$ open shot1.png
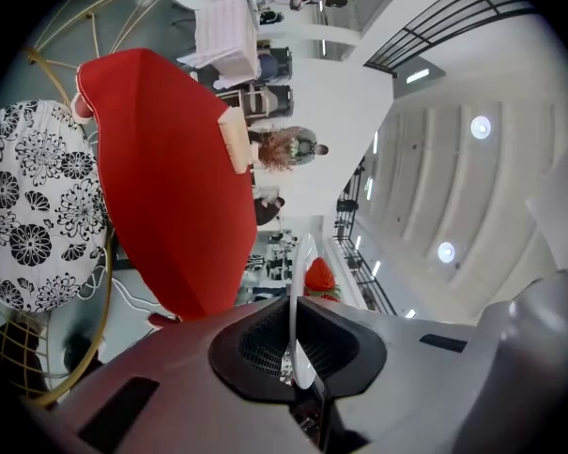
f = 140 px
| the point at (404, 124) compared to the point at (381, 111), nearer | the point at (381, 111) |
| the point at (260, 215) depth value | 2.88 m |
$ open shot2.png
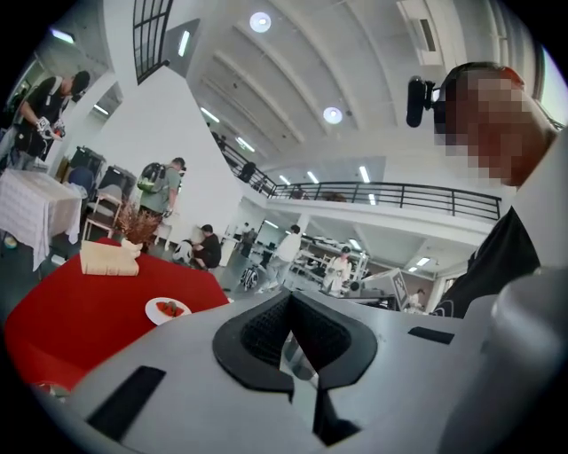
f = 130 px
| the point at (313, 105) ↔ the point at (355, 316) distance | 5.68 m |
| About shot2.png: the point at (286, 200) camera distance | 4.81 m |
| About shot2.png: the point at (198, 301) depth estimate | 0.45 m |
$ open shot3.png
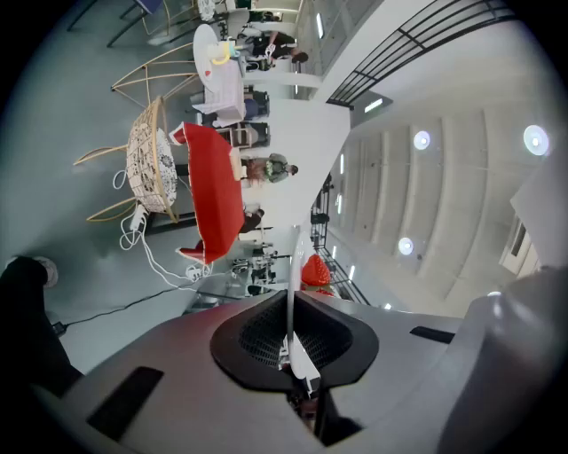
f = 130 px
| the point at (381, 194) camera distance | 4.94 m |
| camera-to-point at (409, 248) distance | 3.07 m |
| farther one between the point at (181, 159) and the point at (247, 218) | the point at (247, 218) |
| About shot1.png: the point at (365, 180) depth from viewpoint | 5.06 m |
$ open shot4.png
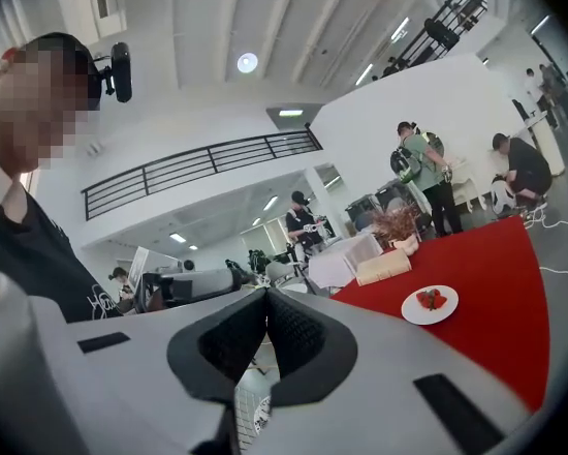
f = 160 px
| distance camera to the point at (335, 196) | 4.76 m |
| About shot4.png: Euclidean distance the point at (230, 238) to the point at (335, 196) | 3.92 m |
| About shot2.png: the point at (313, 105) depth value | 3.72 m |
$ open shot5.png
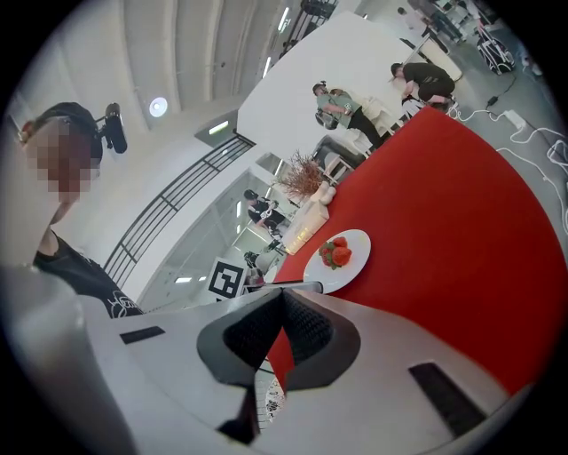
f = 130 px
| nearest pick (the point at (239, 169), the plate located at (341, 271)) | the plate located at (341, 271) |
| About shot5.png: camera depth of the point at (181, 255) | 2.94 m |
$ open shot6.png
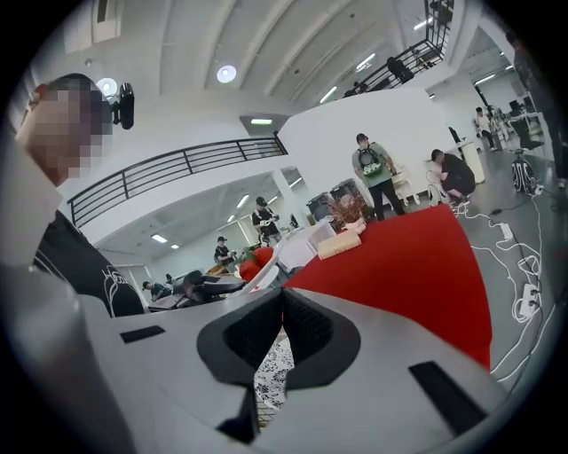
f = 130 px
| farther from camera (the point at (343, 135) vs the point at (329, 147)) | the point at (329, 147) |
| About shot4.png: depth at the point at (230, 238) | 5.53 m |
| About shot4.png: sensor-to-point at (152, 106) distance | 2.54 m |
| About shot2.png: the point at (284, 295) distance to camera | 0.10 m |
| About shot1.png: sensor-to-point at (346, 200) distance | 5.10 m |
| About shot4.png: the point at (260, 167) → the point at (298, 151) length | 1.37 m |
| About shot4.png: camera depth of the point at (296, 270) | 2.46 m |
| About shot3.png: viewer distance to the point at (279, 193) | 3.85 m |
